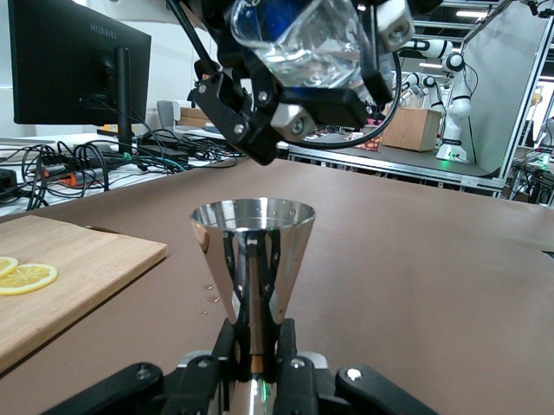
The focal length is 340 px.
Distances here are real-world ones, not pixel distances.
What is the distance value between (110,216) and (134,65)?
0.783m

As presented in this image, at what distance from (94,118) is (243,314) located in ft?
3.691

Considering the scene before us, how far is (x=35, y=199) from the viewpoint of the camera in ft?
2.016

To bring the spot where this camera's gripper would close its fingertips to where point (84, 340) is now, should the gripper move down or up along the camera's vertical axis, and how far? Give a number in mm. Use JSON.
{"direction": "down", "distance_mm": 58}

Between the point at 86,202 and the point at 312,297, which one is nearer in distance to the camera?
the point at 312,297

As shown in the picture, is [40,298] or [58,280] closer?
[40,298]

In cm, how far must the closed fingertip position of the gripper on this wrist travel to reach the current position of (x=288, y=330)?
2.4

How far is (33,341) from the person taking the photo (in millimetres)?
285

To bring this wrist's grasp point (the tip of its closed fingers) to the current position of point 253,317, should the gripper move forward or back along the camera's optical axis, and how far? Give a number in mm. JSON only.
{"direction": "back", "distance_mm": 45}

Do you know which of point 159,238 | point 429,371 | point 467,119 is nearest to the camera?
point 429,371

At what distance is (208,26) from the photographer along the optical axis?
0.787ft

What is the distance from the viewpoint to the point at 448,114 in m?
2.518

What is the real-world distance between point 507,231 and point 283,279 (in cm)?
91.8

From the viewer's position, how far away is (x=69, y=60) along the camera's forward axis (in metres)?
0.903

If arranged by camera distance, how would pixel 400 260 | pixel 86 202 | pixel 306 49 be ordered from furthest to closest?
pixel 86 202 > pixel 400 260 > pixel 306 49

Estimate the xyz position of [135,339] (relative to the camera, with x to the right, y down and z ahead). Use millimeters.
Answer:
(-139, 123, 320)

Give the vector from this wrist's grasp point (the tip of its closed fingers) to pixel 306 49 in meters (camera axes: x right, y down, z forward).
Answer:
(0.027, -0.161, 0.039)

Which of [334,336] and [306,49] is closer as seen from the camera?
[306,49]

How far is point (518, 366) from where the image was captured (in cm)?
35.1

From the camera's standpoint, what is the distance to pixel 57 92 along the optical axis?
890 mm

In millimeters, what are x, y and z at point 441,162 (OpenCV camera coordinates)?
(1107, -337, 2296)

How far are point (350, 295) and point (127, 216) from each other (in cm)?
42.2

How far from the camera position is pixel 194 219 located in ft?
0.388

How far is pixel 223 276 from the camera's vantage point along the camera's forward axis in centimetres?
11.4

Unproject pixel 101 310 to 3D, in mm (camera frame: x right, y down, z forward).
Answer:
(-189, 106, 352)

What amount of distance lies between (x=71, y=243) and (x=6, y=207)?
242 millimetres

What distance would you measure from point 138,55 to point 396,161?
4.995ft
